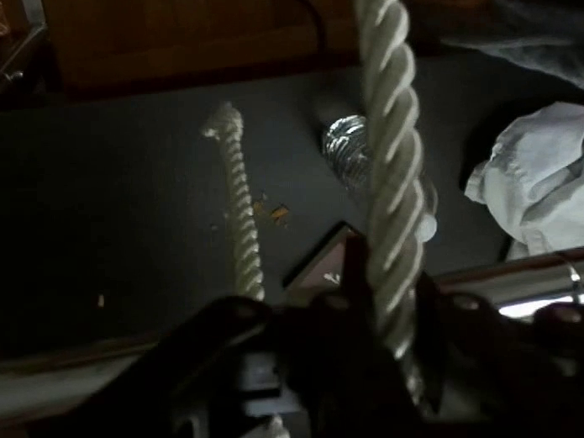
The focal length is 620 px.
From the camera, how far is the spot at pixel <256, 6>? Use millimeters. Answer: 984
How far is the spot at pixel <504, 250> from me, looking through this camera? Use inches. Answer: 29
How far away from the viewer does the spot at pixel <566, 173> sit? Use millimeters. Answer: 646
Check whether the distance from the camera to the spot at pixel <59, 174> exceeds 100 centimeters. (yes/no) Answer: no
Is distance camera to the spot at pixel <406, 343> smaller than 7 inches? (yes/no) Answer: yes
